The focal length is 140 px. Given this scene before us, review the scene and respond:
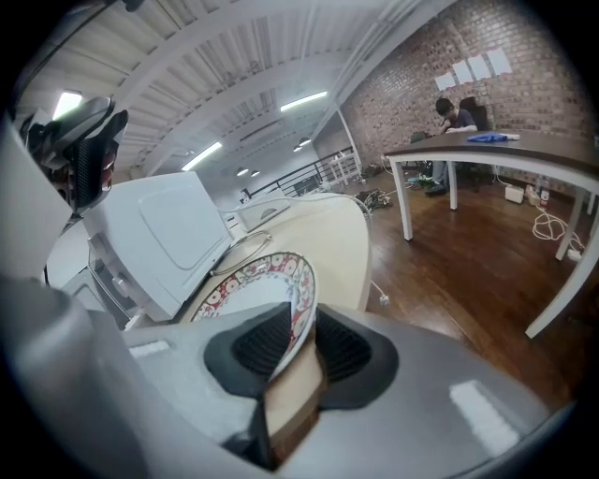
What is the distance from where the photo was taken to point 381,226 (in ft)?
4.532

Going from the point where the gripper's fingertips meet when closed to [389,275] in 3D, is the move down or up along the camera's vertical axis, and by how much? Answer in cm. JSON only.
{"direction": "down", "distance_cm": 21.2}

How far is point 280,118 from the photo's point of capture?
11.474 ft

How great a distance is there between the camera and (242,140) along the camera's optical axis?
3703 millimetres

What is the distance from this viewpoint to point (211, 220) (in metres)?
0.328

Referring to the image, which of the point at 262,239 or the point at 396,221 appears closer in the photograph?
the point at 262,239

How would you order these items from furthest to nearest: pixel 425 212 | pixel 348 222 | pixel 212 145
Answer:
pixel 212 145 → pixel 425 212 → pixel 348 222

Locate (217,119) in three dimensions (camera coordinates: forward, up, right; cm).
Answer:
(239.0, 270.3, -196.9)

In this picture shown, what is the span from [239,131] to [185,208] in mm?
4754

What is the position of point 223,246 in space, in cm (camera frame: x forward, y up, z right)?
(33.6, -2.4, -20.7)

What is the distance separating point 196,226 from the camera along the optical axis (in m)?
0.269

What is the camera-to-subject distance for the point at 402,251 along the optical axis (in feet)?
3.231

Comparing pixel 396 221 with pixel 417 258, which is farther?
pixel 396 221

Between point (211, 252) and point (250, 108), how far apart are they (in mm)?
4150

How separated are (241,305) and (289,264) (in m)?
0.072

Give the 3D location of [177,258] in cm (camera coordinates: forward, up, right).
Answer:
(20.2, -3.8, -22.4)

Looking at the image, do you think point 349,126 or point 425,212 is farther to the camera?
point 349,126

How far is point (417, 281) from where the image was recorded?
2.376 feet

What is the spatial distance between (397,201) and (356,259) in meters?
1.993

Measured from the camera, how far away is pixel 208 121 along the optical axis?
188.7 centimetres

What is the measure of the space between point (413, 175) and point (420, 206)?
135.7 cm

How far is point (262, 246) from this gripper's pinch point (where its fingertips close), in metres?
0.223

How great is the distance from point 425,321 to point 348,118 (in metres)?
5.033

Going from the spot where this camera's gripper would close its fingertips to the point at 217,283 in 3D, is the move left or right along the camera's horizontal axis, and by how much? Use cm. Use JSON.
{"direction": "left", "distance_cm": 15.8}

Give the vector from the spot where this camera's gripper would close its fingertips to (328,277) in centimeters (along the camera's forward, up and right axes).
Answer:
(4.1, 1.0, 3.4)

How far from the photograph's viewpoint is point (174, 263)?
0.634 feet

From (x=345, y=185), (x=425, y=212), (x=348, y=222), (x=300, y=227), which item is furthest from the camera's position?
(x=345, y=185)
